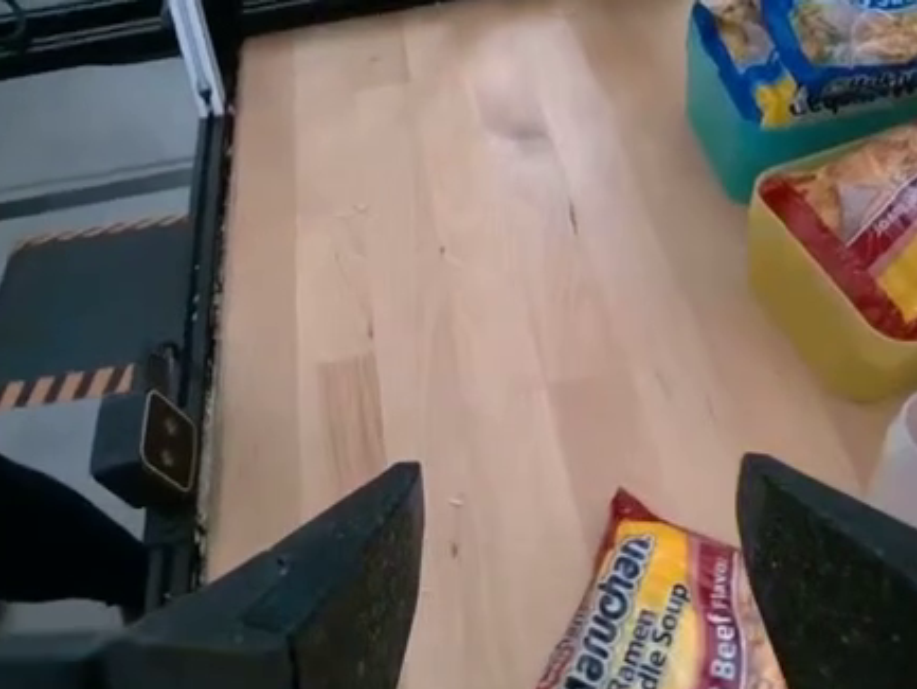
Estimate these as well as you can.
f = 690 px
Moving forward 0.16 m along where it's aimed, does the hand stay short of the blue-yellow packet at pixel (869, 49)? Write 1 for yes and 0 for no. 1
Fingertips to the yellow tray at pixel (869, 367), what's the distance? Approx. 0.274 m.
how far left right up down to get on the blue-yellow packet at pixel (869, 49) Right 0.182 m and up 0.094 m.
